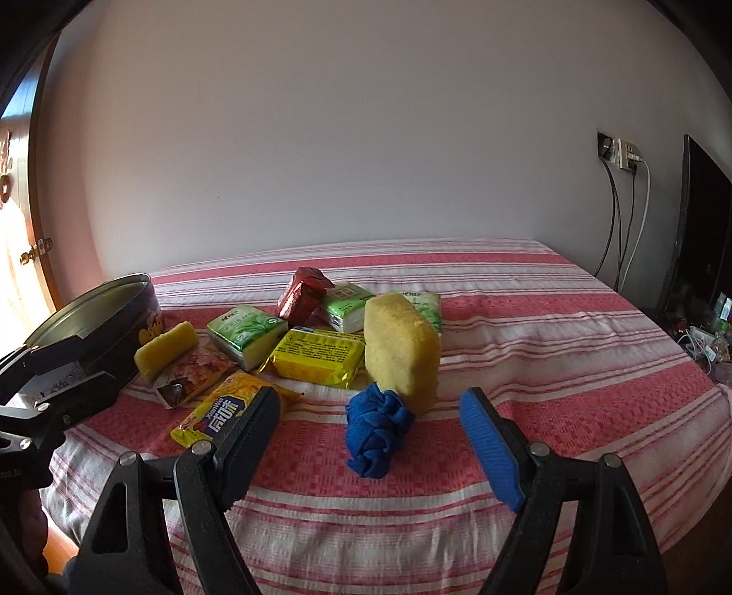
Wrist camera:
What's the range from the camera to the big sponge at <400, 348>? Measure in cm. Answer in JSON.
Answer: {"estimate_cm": 14.6}
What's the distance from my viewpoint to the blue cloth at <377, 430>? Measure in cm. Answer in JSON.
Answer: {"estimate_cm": 13.3}
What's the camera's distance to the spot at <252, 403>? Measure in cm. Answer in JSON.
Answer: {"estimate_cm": 9.8}
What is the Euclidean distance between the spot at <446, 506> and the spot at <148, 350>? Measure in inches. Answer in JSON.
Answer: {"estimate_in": 9.5}
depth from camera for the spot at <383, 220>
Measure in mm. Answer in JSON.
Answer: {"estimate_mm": 533}
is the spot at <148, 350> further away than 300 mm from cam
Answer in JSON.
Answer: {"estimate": false}
